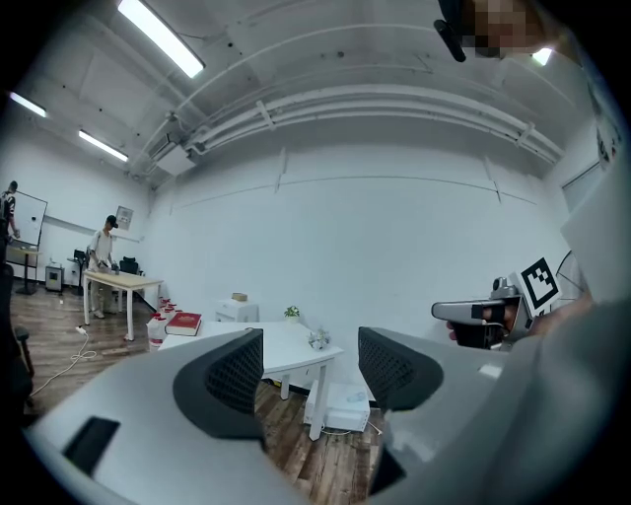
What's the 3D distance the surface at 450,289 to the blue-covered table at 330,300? No blue-covered table in view, so I can't say.
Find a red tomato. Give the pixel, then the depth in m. I don't see any red tomato in this image.
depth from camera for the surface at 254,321 Approximately 1.37 m
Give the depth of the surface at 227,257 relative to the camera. Approximately 1.64 m
